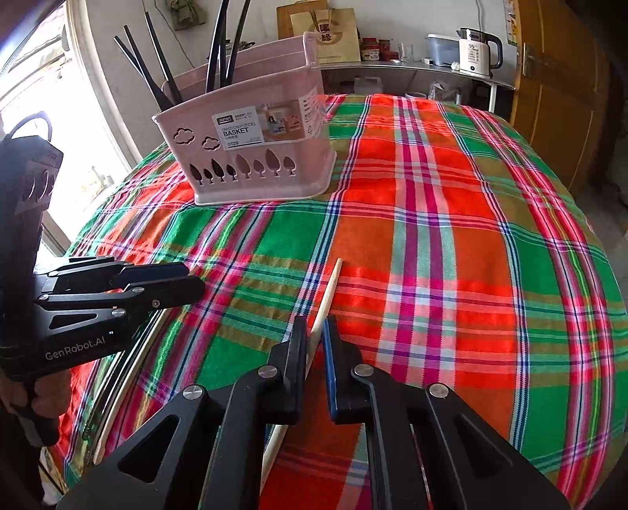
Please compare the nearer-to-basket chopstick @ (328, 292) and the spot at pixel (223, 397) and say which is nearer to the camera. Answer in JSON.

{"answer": "spot at pixel (223, 397)"}

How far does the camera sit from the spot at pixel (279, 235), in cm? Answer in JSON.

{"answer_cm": 17.7}

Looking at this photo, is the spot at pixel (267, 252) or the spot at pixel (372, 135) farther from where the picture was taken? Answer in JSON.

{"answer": "spot at pixel (372, 135)"}

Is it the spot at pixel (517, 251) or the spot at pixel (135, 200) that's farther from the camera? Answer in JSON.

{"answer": "spot at pixel (135, 200)"}

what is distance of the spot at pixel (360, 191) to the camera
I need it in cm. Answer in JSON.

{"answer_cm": 18.9}

